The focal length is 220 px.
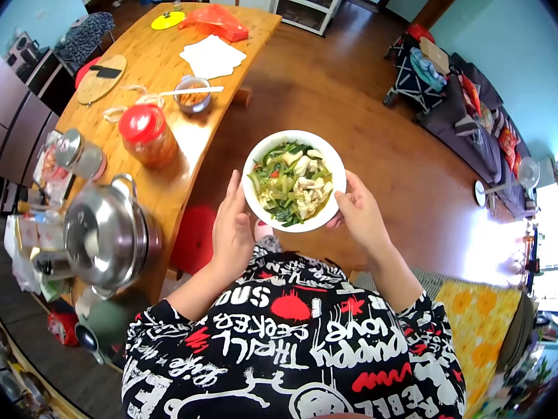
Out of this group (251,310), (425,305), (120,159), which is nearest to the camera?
(251,310)

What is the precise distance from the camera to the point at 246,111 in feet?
5.146

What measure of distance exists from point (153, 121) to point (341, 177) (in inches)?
20.70

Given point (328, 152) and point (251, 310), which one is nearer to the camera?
point (251, 310)

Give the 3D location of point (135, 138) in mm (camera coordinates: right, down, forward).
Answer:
(-403, -194, 481)

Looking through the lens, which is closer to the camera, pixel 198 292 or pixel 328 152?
pixel 198 292

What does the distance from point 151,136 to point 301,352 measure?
611 mm

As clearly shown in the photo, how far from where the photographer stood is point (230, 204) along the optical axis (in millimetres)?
346

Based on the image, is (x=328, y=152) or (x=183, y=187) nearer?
(x=328, y=152)

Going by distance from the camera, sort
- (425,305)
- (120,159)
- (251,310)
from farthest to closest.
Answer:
(120,159)
(425,305)
(251,310)

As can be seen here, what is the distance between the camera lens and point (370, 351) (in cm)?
20.0

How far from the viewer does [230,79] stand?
0.756 m

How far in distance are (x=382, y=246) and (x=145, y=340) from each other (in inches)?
15.29

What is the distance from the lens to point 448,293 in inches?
22.62

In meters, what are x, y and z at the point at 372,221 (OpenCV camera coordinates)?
(0.149, 0.020, 0.320)

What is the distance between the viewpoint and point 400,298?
316mm

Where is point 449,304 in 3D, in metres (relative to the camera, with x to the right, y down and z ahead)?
(0.618, 0.352, 0.541)

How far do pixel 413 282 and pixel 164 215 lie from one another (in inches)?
28.05

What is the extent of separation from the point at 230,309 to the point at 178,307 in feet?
0.439

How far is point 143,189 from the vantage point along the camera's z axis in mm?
650

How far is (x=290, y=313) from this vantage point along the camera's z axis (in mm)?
261

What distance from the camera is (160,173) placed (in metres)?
0.665

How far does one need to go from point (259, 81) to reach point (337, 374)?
202.4 centimetres
